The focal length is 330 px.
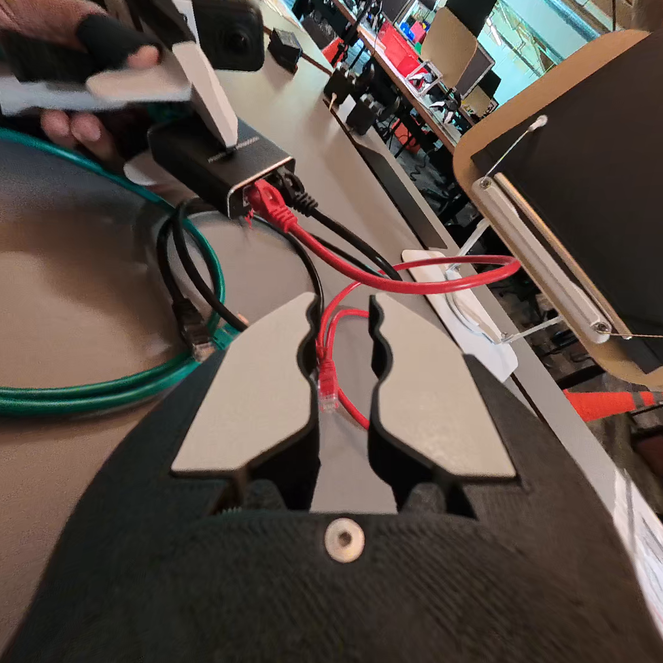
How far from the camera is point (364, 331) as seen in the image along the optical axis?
1.022 feet

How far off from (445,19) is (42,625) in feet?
7.67

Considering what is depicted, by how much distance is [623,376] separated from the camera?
31.3 centimetres

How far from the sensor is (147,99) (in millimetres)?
160

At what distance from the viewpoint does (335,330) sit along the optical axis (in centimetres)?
28.8

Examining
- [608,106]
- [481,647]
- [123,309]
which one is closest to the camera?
[481,647]

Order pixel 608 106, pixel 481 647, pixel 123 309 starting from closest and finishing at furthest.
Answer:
1. pixel 481 647
2. pixel 123 309
3. pixel 608 106

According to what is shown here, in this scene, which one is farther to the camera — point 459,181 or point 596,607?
point 459,181

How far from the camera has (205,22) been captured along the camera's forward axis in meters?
0.23

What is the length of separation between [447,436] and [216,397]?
5.5 centimetres

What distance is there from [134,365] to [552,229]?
391 mm

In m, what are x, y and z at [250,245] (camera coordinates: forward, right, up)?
(0.278, -0.068, 0.074)

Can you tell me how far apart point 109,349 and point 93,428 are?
0.131ft

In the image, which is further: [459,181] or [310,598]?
[459,181]

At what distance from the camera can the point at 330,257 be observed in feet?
0.53

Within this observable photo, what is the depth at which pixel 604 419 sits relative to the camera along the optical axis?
126.01 inches

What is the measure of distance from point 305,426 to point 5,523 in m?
0.13

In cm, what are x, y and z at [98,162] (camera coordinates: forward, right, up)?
(21.1, -14.9, 11.0)

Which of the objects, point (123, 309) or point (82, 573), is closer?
point (82, 573)

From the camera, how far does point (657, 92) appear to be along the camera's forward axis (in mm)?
306

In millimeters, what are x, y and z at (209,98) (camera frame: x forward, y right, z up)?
(161, -61, 118)

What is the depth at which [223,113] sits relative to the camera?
16.3cm
